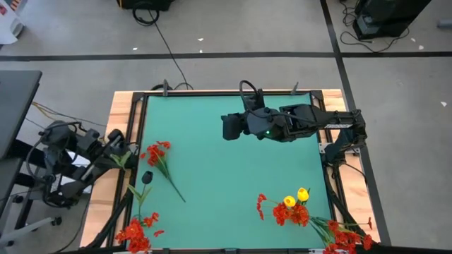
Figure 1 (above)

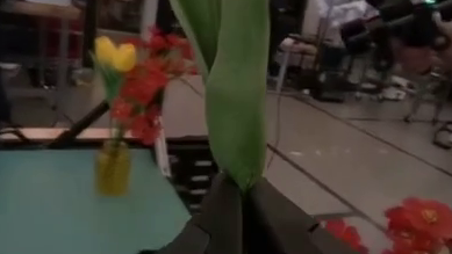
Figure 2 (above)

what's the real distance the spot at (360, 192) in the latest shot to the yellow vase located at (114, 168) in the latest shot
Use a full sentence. A string stretched from the spot at (360, 192) in the latest shot to the yellow vase located at (114, 168) in the latest shot would measure 8.5 feet.
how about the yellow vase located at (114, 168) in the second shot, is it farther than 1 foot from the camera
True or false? True
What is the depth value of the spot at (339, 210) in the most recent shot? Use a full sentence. The spot at (339, 210) in the most recent shot has a depth from the camera of 8.7 feet.
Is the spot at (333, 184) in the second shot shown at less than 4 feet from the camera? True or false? False
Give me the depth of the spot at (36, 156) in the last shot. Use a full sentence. The spot at (36, 156) in the last shot is at a depth of 2.8 feet.
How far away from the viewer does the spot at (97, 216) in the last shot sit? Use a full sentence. In camera coordinates, the spot at (97, 216) in the last shot has a depth of 2.3 feet.
